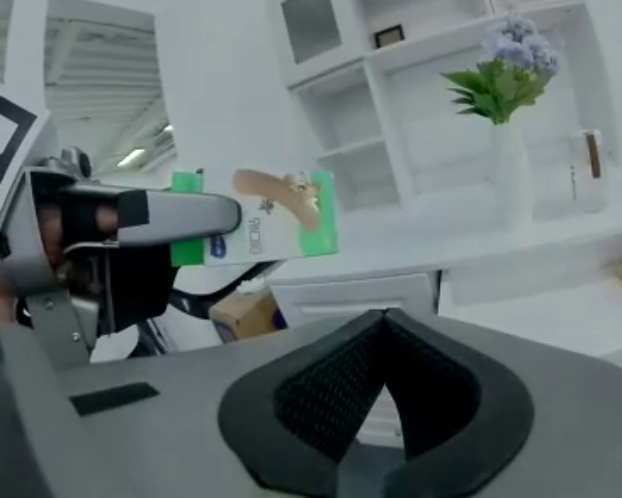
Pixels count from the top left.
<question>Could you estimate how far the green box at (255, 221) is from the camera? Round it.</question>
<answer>Approx. 8 in.</answer>
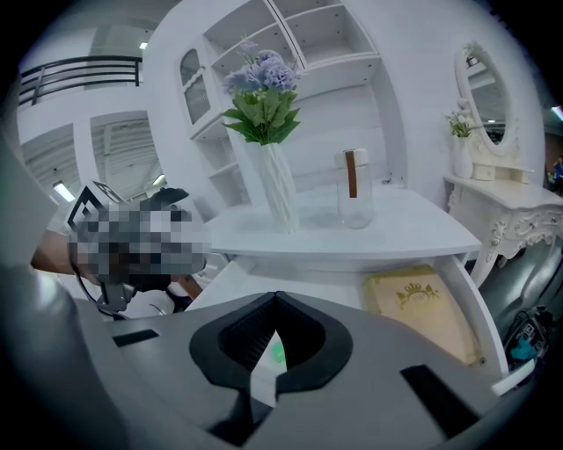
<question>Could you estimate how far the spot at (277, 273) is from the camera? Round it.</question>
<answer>Approx. 16 in.</answer>
